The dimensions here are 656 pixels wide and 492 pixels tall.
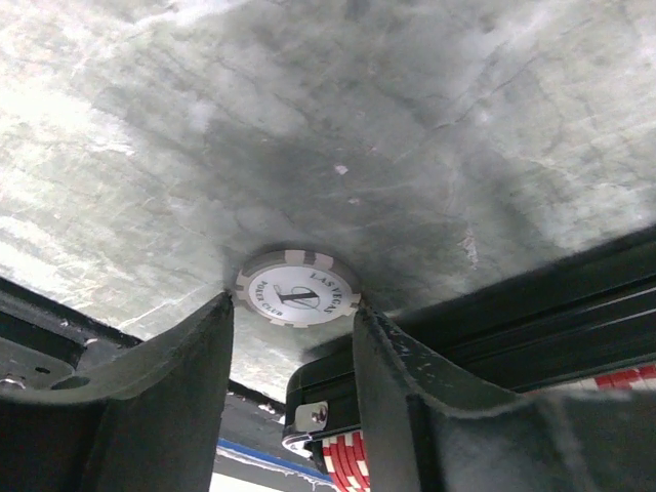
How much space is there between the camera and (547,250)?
0.127 m

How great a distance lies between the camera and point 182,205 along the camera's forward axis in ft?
0.383

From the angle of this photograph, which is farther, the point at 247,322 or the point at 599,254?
the point at 247,322

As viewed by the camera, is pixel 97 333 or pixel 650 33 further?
pixel 97 333

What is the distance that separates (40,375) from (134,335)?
48mm

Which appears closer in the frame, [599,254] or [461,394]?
[461,394]

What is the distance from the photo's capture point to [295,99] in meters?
0.092

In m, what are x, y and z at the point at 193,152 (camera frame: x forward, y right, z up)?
(0.103, -0.032, 0.022)

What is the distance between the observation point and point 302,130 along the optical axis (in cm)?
9.8

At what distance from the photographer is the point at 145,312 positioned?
15.9 centimetres

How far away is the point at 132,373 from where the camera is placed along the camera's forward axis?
7.8 centimetres

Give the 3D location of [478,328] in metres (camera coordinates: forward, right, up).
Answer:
(0.134, 0.045, -0.025)

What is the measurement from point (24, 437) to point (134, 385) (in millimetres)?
28

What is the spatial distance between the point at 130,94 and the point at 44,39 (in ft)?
0.058

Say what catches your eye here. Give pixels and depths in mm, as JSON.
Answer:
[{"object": "poker chip", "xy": [296, 292], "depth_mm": 138}]

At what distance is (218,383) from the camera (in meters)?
0.119

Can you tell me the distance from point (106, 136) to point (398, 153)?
2.66 inches

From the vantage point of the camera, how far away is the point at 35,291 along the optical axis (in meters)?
0.151
